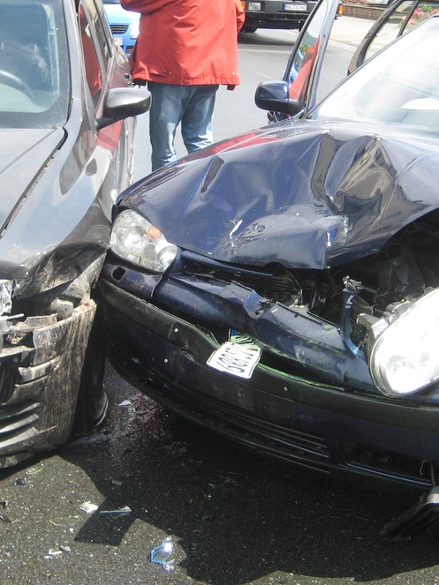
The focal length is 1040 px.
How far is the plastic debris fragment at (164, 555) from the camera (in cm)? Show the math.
Opposite edges: (170, 536), (170, 570)
Actual size ≈ 10.1 cm
Apparent size = 570 − 536 = 34 px
Distance from the camera = focal length × actual size ÷ apparent size = 1040 × 10.1 ÷ 34 = 308.9 cm
